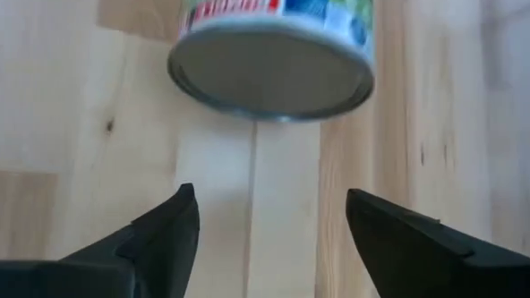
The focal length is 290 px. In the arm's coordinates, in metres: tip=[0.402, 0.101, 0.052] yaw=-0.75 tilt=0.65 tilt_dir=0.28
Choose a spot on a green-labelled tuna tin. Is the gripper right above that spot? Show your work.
Green-labelled tuna tin: pixel (270, 58)
Spot straight below the gripper: (236, 202)
Error right in the image ≈ -0.010 m (measured in the arm's xy plane; from this camera angle, the point appears right of the landing spot)
Error up in the image ≈ 0.050 m
Image right, in the arm's axes = (cos(yaw), sin(yaw)) = (cos(-0.75), sin(-0.75)) = (0.732, -0.682)
Image up, in the arm's axes = (-sin(yaw), cos(yaw)) = (0.682, 0.732)
Move = error right × image right + error up × image up = -0.010 × (0.732, -0.682) + 0.050 × (0.682, 0.732) = (0.027, 0.043) m
Target = tip + move = (0.402, 0.101) + (0.027, 0.043) = (0.429, 0.144) m
Distance to move = √(0.027² + 0.043²) = 0.051 m
Lined up (within 0.02 m)? 0.051 ≥ 0.02, so no
